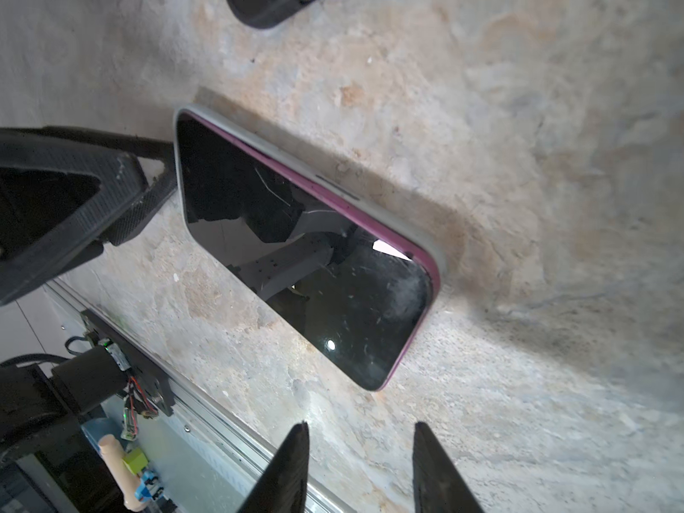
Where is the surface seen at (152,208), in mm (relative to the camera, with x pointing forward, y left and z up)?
(179, 112, 26)

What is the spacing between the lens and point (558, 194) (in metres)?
0.08

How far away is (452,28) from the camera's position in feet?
0.28

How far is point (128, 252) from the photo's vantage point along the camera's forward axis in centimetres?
27.7

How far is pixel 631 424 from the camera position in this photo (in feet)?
0.29

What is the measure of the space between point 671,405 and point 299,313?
141 millimetres

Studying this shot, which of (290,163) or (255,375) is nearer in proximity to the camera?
(290,163)

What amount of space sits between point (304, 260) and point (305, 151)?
44 mm

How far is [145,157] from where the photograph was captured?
168mm

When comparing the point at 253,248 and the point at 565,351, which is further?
the point at 253,248

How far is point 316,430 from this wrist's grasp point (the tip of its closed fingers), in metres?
0.13

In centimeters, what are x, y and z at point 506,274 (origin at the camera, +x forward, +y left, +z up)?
(9.6, -5.7, -0.6)

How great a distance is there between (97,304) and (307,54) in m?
0.44

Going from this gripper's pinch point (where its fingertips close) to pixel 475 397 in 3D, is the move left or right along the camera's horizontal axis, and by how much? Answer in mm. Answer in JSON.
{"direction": "right", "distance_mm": 55}

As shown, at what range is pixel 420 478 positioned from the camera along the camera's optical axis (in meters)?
0.08

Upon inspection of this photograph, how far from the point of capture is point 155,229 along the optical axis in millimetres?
230

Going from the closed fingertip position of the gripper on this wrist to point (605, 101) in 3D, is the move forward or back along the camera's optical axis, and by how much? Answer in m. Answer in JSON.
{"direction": "back", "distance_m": 0.019}

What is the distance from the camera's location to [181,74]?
155 mm

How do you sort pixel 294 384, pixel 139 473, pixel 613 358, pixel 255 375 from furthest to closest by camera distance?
pixel 139 473, pixel 255 375, pixel 294 384, pixel 613 358

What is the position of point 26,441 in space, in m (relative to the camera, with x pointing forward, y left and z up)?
(0.291, 0.319, -0.174)

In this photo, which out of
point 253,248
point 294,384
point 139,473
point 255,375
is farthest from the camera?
point 139,473

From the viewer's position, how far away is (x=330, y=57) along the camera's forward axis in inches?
4.26

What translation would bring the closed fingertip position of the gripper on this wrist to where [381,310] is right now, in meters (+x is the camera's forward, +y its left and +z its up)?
(0.025, -0.013, 0.036)

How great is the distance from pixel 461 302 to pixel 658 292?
54 mm

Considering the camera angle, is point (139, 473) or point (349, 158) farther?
point (139, 473)

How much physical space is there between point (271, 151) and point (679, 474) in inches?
7.19

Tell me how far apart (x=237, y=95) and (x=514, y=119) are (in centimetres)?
11.7
